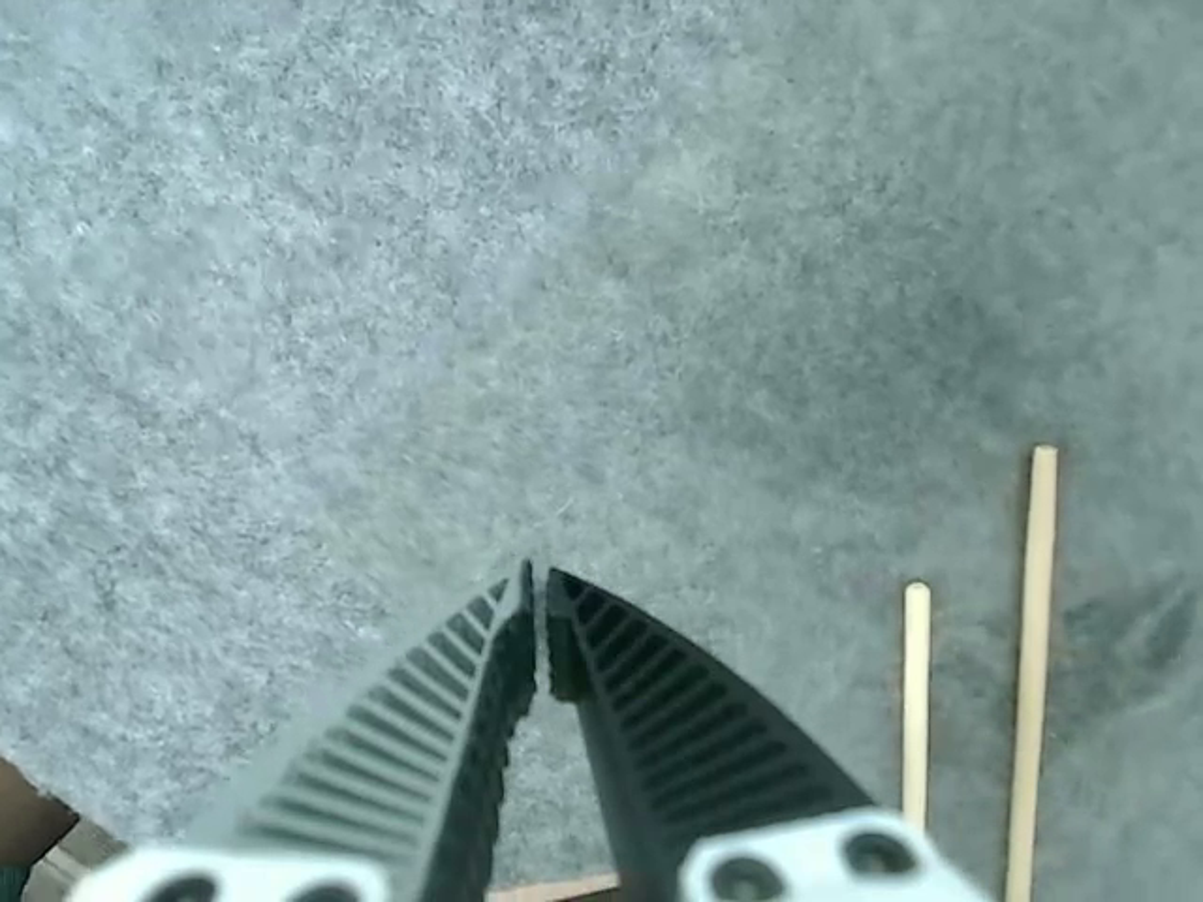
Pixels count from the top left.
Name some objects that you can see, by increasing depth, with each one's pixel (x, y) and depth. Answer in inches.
- wooden stick: [1040, 530], 7.5 in
- wooden stick: [916, 594], 7.6 in

